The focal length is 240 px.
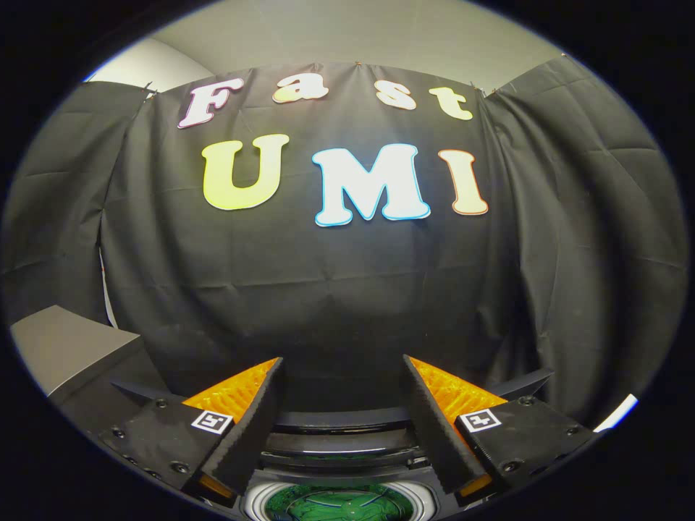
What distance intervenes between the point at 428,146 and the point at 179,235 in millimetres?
946

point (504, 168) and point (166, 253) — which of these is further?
point (504, 168)

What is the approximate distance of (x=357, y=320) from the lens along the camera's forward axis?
71.1 centimetres

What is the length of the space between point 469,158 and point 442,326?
28.76 inches

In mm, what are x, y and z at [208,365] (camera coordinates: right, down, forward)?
(-515, 437, 680)

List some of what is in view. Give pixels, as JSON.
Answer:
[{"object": "washing machine", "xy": [341, 452]}, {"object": "pale ceiling", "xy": [348, 35]}]

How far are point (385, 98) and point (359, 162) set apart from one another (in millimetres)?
407

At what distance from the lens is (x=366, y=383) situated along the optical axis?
0.726 m

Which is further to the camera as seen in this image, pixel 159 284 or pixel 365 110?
pixel 365 110

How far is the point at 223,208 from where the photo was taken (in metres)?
0.696

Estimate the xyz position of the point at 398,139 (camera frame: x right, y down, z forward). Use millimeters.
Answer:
(178, -494, 724)

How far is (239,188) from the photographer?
0.705 meters

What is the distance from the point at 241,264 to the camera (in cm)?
69.8

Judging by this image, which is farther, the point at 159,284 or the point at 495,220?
the point at 495,220

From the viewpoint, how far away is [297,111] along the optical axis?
0.718m

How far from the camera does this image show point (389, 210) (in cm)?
69.7

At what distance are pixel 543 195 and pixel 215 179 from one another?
1.158 metres

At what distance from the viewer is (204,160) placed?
0.677 metres
